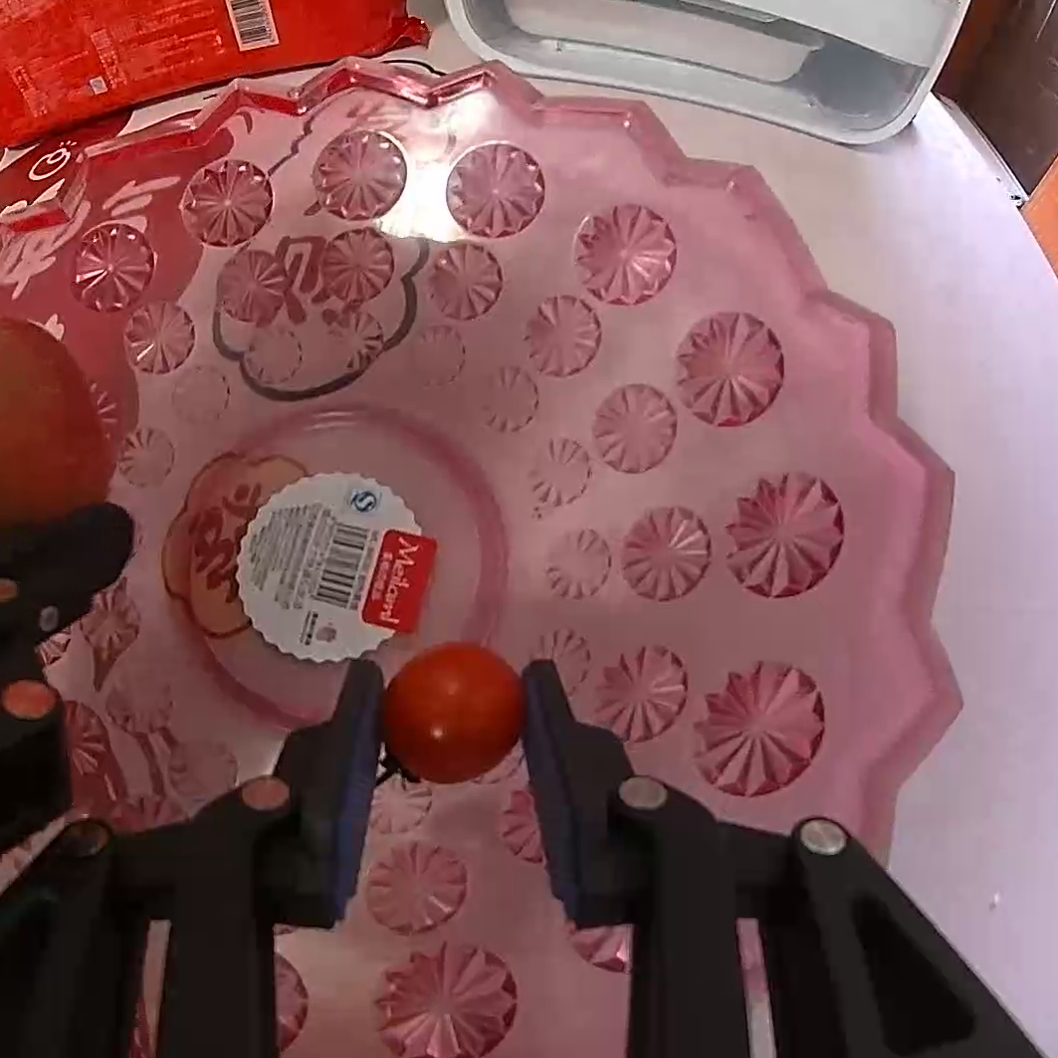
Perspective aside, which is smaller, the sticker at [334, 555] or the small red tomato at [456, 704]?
the small red tomato
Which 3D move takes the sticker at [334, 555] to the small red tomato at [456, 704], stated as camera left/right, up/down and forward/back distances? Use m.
right: 0.033 m, down: 0.023 m, back: 0.061 m
